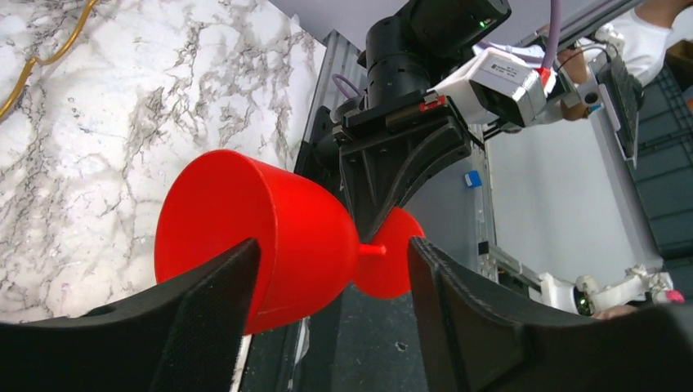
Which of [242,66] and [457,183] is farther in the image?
[457,183]

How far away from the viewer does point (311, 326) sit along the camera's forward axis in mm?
477

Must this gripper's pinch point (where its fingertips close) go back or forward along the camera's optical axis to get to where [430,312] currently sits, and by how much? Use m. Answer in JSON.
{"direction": "back", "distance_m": 0.040}

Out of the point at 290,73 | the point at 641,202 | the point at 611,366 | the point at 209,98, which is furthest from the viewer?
the point at 641,202

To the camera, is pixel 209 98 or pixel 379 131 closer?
pixel 379 131

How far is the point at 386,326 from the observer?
56.9 cm

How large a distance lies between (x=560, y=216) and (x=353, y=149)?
7.559 feet

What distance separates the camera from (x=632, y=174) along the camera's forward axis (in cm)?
200.3

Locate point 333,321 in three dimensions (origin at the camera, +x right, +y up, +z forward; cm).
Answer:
(-2.4, -17.2, 50.2)

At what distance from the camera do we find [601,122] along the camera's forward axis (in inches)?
88.46

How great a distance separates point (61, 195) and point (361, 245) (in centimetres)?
30.1

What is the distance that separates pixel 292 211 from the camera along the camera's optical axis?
0.164 m

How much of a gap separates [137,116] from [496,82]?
39.2 centimetres

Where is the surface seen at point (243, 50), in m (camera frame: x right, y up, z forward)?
(-0.169, 0.238, 0.560)

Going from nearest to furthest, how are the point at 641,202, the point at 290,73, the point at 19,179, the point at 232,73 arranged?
the point at 19,179 → the point at 232,73 → the point at 290,73 → the point at 641,202

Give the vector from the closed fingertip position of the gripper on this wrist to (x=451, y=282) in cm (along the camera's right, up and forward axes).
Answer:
(3.4, -0.3, -5.7)

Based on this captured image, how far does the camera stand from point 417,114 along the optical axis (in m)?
0.264

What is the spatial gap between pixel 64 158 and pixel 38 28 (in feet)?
0.496

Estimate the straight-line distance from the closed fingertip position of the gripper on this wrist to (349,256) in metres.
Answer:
0.055

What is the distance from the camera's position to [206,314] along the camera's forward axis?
0.091 m

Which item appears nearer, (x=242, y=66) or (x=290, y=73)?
(x=242, y=66)

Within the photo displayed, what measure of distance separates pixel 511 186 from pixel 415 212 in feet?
6.772

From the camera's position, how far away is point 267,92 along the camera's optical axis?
564mm

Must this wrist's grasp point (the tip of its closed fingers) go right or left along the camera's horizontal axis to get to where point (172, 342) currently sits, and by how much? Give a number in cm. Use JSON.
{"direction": "left", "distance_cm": 3.0}

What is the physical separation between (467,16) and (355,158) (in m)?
0.141

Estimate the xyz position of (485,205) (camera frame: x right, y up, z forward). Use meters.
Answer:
(0.365, -0.014, 0.949)

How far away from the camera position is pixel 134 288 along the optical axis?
35.7 centimetres
